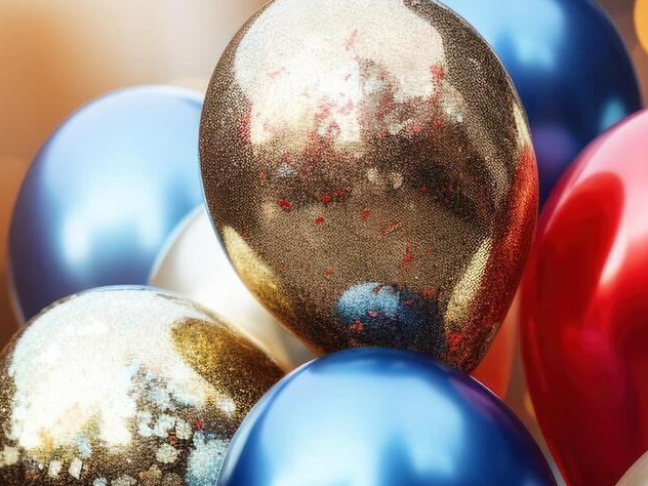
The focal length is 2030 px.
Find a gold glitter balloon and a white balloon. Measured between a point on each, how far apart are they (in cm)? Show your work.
Gold glitter balloon: pixel (370, 169), depth ≈ 144.1 cm
White balloon: pixel (221, 287), depth ≈ 171.7 cm
Difference across the image ≈ 12.1 cm
Depth difference = 171.7 - 144.1 = 27.6 cm
Distance = √(difference across the image² + depth difference²) = √(12.1² + 27.6²) = 30.1 cm
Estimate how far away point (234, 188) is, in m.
1.490
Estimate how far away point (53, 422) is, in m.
1.530
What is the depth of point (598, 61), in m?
1.761
